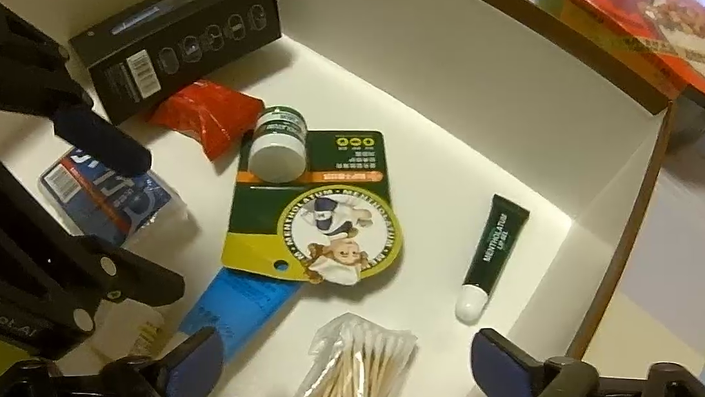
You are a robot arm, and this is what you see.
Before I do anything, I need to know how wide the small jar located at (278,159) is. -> 3 cm
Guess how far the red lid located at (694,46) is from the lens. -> 25 cm
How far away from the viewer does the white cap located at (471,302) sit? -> 24 cm
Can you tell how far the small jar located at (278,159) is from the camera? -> 25 cm
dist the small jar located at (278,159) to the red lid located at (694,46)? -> 29 cm
